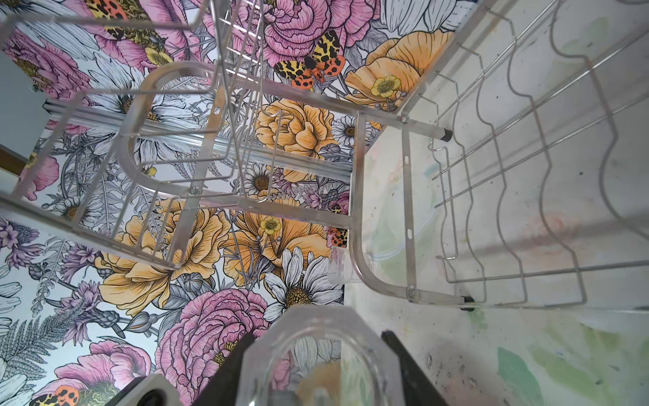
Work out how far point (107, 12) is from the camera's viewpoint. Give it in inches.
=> 17.3 in
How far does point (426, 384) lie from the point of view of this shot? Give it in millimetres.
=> 63 mm
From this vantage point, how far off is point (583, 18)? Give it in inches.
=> 8.1 in
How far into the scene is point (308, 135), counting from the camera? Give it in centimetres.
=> 71.3 cm
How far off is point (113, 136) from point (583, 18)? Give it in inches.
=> 40.1 in
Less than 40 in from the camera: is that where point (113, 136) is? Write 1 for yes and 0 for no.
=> 1
